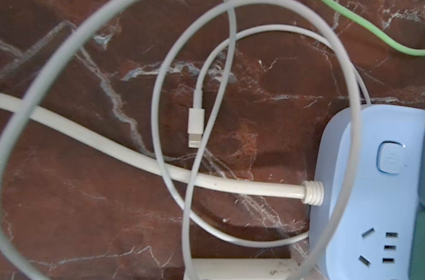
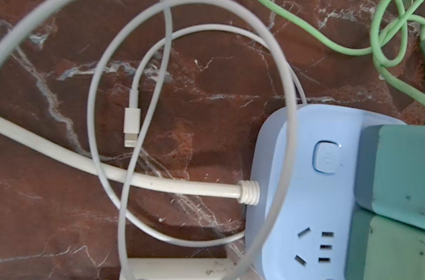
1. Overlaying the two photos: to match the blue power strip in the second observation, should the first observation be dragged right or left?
left
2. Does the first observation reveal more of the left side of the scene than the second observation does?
yes
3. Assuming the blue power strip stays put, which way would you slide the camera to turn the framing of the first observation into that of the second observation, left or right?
right
